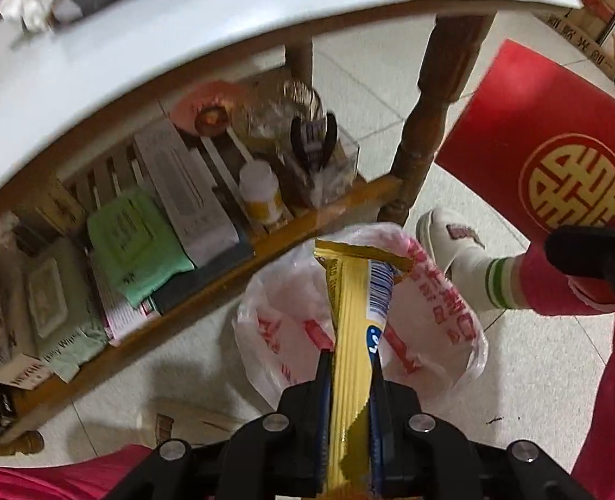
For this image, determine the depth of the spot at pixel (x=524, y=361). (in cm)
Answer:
51.3 centimetres from the camera.
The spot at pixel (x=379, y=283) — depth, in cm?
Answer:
Looks like 11.3 centimetres.
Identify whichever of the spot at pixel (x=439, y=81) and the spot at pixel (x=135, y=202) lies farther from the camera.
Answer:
the spot at pixel (x=135, y=202)
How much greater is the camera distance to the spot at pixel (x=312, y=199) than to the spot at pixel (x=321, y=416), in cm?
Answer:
Around 36.2 centimetres, I think.
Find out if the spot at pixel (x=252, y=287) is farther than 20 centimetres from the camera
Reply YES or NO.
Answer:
YES
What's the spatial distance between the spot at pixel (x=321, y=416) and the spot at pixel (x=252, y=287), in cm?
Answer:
My estimate is 28.3 centimetres.
